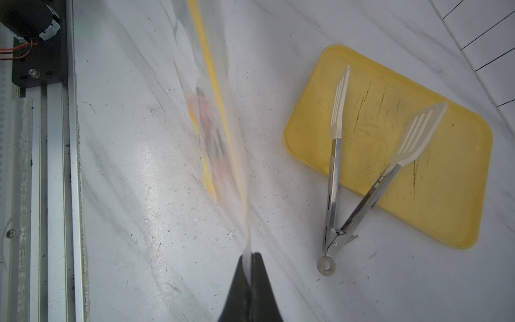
Determine the axial distance between the fingertips and the yellow tray seen at (433, 196).
A: 3 centimetres B: 5 centimetres C: 17 centimetres D: 10 centimetres

C

side-to-side offset of the yellow tray seen at (433, 196) from fingertips
A: left by 28 centimetres B: right by 28 centimetres

B

